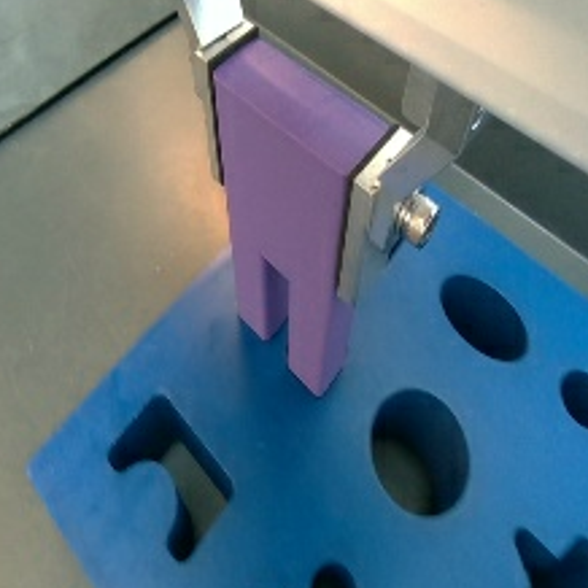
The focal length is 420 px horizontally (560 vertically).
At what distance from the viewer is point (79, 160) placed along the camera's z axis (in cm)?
31.2

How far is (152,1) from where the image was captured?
1.256ft

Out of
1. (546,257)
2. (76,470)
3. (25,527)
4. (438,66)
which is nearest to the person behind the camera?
(438,66)

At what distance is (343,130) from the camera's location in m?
0.115

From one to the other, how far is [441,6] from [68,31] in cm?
36.9

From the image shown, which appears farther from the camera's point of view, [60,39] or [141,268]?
[60,39]

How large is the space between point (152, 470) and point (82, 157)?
0.724 feet

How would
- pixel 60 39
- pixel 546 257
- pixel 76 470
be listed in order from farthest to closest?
pixel 60 39 → pixel 546 257 → pixel 76 470

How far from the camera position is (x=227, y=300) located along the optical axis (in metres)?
0.209

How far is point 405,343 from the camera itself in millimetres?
204

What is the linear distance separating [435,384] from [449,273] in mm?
50

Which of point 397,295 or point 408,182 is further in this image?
point 397,295

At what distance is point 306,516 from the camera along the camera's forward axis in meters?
0.167

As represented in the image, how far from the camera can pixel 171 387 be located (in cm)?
18.7

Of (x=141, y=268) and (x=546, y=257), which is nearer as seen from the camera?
(x=141, y=268)

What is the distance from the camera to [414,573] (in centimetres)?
16.1

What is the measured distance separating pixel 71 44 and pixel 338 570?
0.363 metres

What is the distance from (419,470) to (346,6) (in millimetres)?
189

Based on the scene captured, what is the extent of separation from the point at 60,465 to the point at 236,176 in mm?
118

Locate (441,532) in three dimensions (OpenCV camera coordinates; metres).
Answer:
(0.058, 0.071, 0.168)

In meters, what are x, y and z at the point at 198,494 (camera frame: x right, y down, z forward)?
(-0.050, 0.078, 0.213)

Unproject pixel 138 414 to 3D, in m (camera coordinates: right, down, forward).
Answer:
(-0.069, 0.040, 0.182)

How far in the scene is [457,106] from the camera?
93mm
